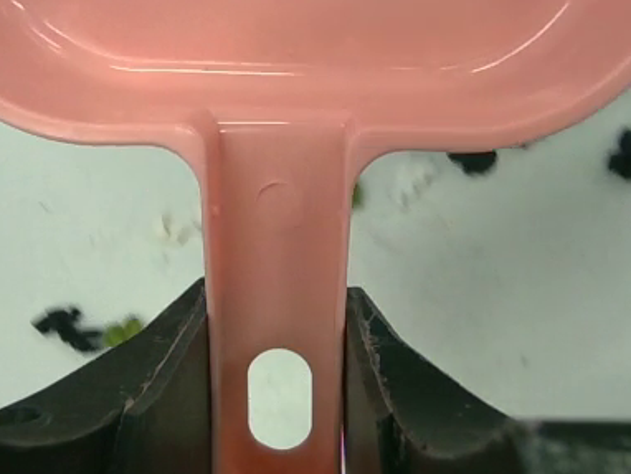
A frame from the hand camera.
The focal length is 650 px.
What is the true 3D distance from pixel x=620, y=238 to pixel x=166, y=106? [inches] 18.6 in
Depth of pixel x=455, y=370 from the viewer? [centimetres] 50.8 cm
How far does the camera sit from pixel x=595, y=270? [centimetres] 50.5 cm
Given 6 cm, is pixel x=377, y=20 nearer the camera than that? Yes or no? no
